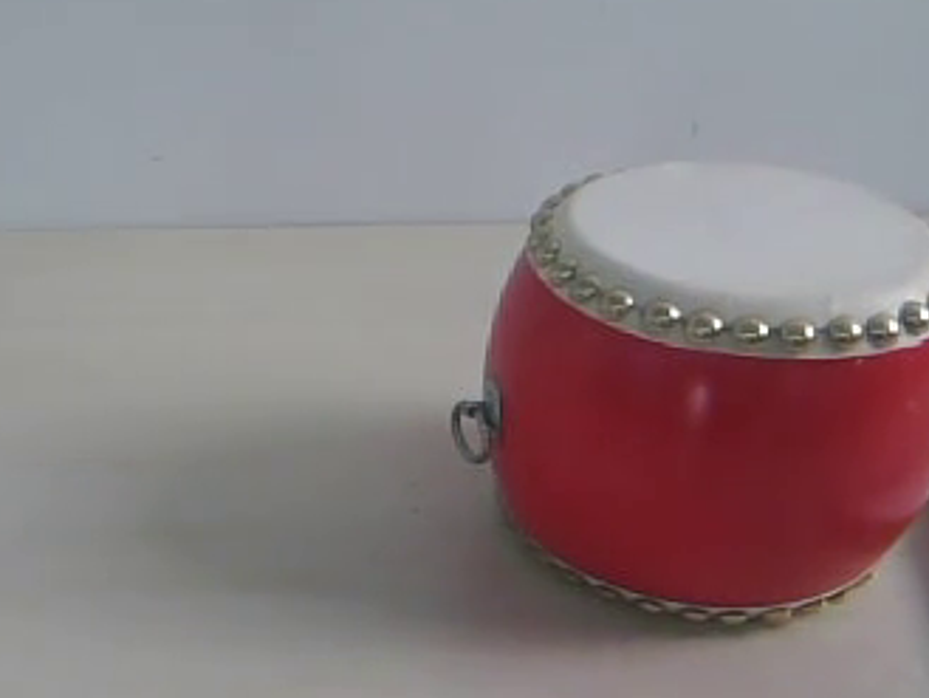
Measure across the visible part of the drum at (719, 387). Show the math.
True span ≈ 14.0 cm
Endpoints: (632, 599), (809, 174)
Span in pixels = √((809 - 632)² + (599 - 174)²) = 460 px
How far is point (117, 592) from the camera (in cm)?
42.9
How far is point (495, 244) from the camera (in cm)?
64.2
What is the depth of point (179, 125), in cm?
62.8
